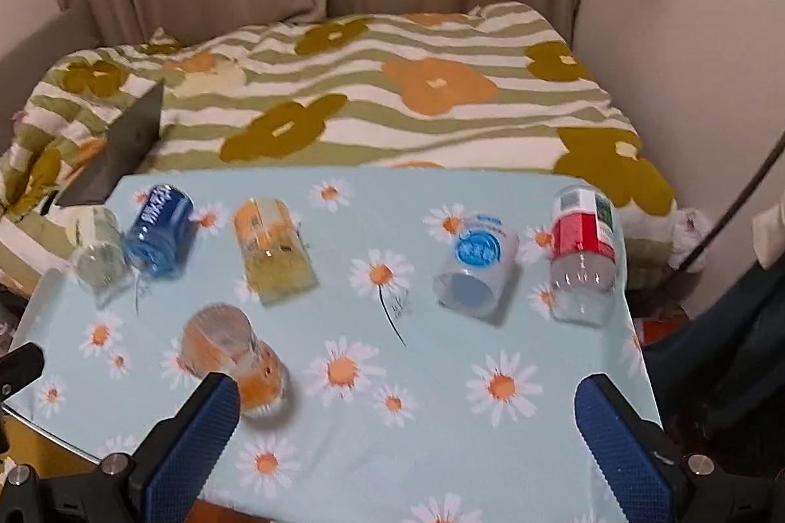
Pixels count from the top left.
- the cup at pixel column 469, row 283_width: 2 inches.
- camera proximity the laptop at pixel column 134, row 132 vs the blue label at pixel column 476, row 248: The blue label.
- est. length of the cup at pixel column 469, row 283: 3 inches.
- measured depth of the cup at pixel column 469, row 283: 13 inches.
